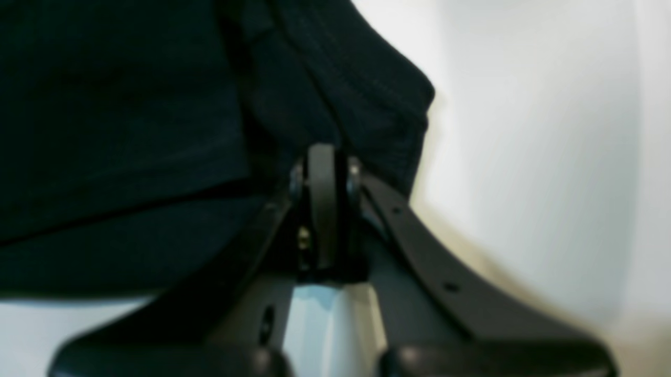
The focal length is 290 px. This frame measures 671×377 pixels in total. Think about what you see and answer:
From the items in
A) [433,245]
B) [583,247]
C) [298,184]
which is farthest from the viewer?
[583,247]

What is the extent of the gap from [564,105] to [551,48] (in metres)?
0.026

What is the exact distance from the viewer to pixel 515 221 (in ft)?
0.390

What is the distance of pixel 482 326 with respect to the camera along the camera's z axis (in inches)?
1.83

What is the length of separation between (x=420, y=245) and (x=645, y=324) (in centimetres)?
12.8

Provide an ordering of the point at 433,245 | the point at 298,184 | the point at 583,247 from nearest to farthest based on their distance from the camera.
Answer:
the point at 433,245
the point at 298,184
the point at 583,247

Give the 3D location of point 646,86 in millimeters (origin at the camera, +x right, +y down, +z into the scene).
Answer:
(140, -46, 127)

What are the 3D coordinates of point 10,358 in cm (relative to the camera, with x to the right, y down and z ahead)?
(-13.2, 6.9, 11.3)

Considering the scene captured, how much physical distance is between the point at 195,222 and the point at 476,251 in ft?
0.376

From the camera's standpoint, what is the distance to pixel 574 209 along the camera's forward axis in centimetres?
12.0

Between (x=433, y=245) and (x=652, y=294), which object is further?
(x=652, y=294)

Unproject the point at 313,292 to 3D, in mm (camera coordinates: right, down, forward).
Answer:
(-9, 42, 116)

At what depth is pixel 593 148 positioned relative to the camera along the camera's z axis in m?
0.123

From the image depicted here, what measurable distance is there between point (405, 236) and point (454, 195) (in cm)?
6.0

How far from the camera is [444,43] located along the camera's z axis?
4.93 inches

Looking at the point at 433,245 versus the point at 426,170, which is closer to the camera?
the point at 433,245

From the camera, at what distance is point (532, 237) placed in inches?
4.66

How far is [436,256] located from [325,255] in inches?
1.77

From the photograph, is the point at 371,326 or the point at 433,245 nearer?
the point at 433,245

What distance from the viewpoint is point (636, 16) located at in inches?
5.16

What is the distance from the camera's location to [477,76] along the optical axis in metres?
0.124

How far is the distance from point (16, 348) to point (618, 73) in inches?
11.17

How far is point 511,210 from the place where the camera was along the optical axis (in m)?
0.119
